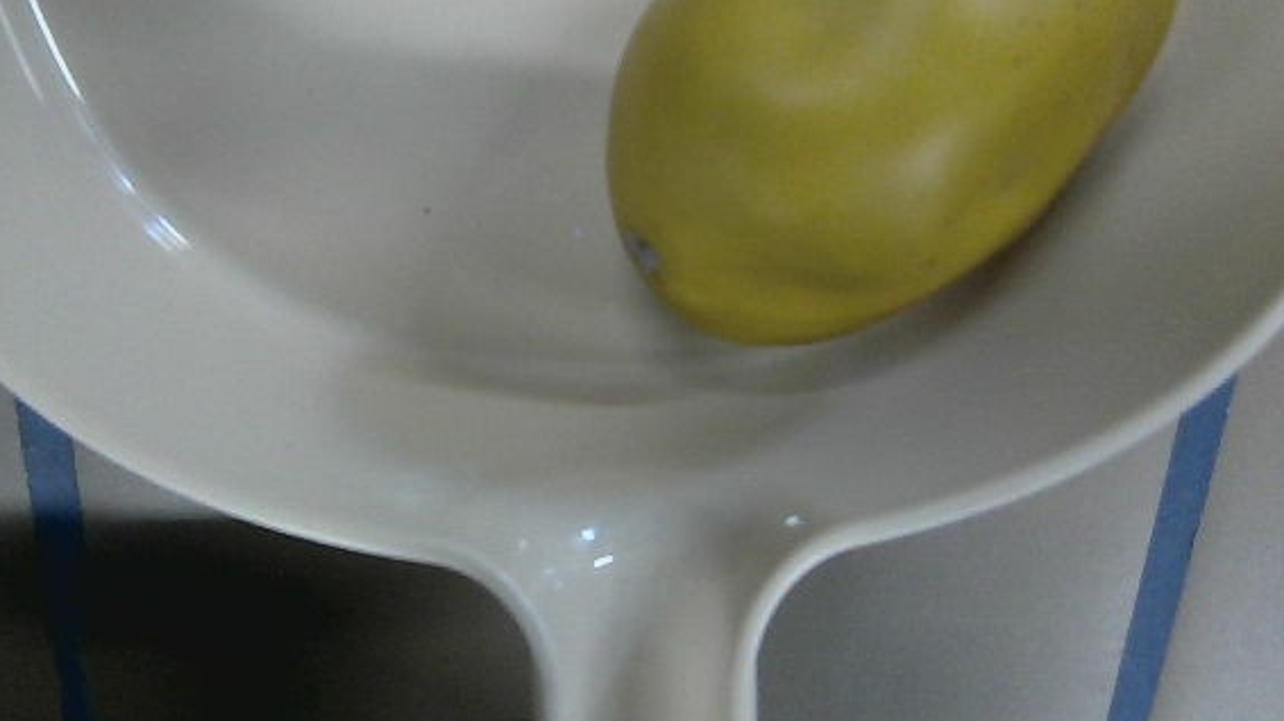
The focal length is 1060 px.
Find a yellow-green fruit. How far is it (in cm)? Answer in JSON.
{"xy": [883, 62], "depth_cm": 14.0}
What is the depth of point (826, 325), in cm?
16.9
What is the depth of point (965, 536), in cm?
22.9
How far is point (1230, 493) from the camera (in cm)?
22.7
